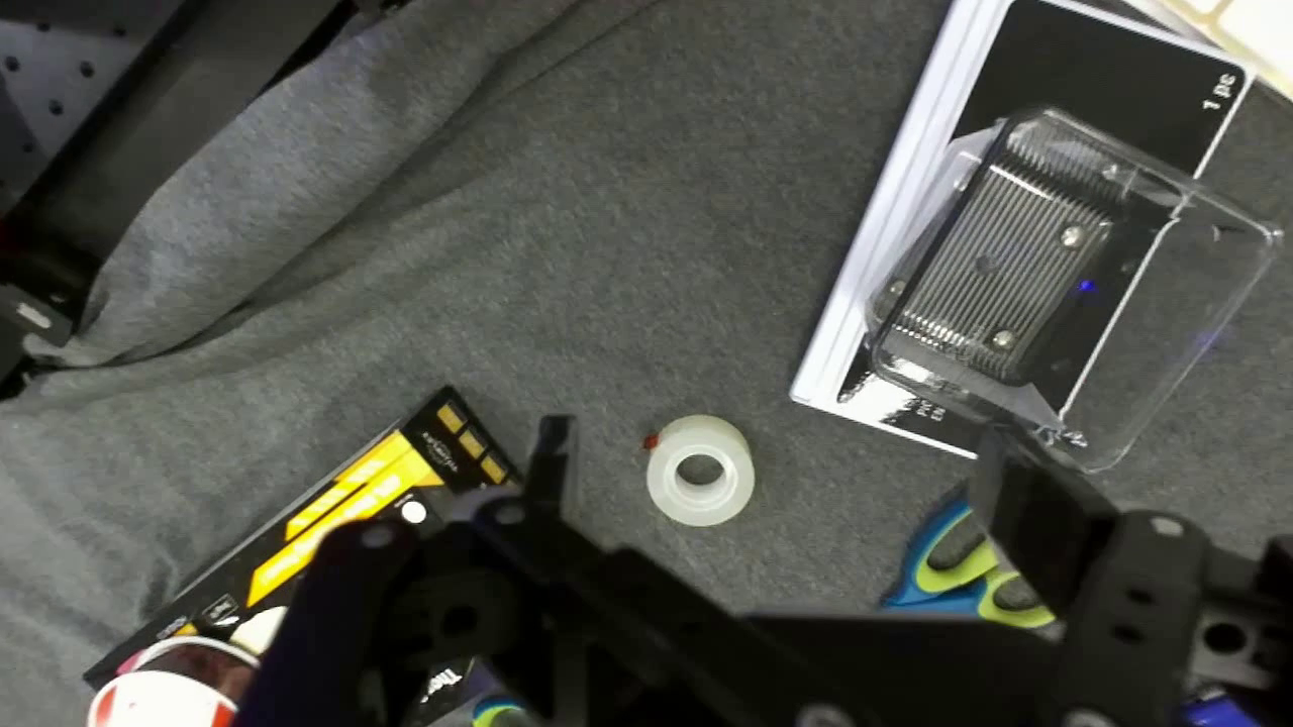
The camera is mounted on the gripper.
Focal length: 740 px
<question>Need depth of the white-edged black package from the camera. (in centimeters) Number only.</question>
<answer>31.0</answer>
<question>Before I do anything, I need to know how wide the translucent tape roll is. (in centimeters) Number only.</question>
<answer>5.5</answer>
